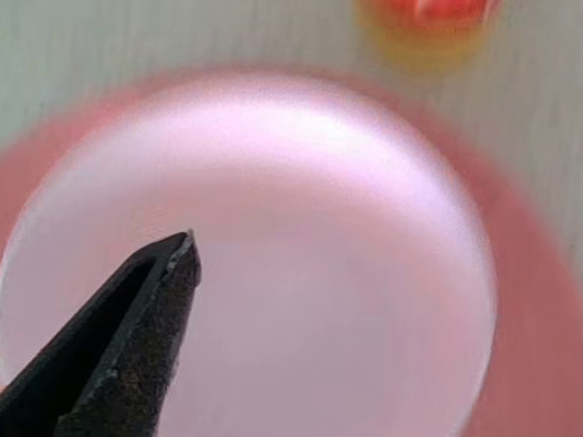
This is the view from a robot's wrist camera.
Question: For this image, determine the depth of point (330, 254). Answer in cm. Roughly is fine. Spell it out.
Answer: twenty-two centimetres

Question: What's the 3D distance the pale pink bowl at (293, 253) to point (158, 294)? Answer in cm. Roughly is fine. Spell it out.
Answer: eleven centimetres

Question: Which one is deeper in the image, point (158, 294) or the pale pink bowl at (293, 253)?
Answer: the pale pink bowl at (293, 253)

